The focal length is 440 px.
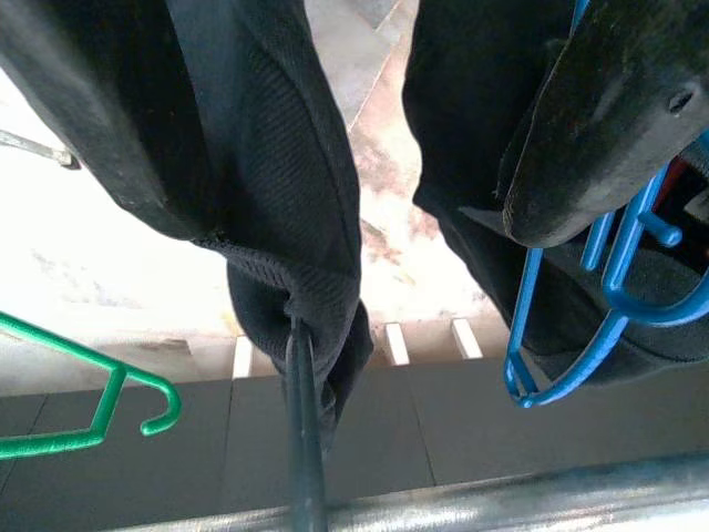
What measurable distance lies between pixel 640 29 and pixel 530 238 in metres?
0.046

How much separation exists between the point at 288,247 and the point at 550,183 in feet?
0.184

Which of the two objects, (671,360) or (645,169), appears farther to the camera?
(671,360)

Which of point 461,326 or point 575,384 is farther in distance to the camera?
point 461,326

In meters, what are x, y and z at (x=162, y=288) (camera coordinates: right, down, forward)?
(-0.482, 0.040, 1.109)

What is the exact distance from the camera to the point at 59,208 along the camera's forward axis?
0.951m

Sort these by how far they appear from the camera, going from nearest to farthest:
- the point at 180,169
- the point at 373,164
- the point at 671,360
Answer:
the point at 180,169 < the point at 671,360 < the point at 373,164

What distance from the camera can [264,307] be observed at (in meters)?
0.111

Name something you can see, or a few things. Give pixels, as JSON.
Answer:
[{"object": "blue hanger", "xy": [620, 300]}, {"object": "black hanger hook", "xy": [301, 422]}]

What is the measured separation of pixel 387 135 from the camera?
904 mm

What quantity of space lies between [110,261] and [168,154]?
111.8cm

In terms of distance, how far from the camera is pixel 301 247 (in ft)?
0.336

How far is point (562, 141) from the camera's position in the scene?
7.3cm

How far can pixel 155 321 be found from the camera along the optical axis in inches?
46.46

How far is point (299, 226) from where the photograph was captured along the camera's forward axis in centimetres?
10.2

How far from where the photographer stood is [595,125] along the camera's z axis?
0.215 feet

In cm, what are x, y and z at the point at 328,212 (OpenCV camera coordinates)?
(-0.6, -1.4, 10.5)

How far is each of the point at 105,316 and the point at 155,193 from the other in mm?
1256
